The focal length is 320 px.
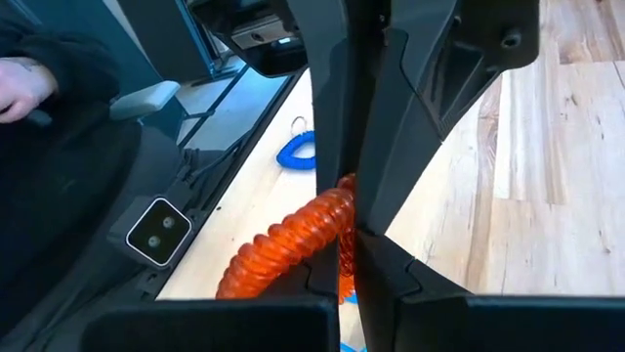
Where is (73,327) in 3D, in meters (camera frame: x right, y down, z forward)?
(-0.390, 0.241, 0.498)

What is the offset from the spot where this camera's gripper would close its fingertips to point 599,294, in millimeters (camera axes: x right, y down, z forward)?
(133, 43, 52)

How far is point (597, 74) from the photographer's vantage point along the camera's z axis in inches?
10.09

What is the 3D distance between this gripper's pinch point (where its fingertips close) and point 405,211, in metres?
0.13

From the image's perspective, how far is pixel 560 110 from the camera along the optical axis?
0.801 ft

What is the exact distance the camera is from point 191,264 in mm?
261

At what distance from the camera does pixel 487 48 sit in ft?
0.33

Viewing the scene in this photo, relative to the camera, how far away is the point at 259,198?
0.944 feet

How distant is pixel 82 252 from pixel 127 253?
1.180 feet

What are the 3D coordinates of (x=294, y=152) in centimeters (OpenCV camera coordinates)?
(-2.4, -2.3, 31.2)

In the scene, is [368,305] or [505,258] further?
[505,258]

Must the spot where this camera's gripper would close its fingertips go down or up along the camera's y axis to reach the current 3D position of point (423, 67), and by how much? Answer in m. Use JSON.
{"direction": "up", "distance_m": 0.046}

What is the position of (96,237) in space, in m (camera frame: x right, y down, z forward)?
(-0.362, 0.100, 0.510)

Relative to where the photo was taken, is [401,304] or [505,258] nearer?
[401,304]

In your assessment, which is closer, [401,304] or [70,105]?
[401,304]

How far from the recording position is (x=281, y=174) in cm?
29.8

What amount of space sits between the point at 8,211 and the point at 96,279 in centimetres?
15.9

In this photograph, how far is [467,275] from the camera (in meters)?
0.19

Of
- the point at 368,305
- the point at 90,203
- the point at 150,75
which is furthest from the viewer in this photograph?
the point at 150,75

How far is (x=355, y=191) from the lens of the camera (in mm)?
86

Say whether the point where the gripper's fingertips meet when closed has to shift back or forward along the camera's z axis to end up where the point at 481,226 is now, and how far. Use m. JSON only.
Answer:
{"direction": "forward", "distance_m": 0.096}

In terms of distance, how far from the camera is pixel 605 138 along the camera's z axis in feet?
0.71

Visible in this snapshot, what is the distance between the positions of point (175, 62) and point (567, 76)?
2.74 meters

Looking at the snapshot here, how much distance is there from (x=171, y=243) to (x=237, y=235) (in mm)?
53

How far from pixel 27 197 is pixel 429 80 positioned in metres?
0.57

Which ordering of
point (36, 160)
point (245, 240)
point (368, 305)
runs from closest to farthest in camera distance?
point (368, 305) → point (245, 240) → point (36, 160)

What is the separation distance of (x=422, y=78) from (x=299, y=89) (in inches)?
12.66
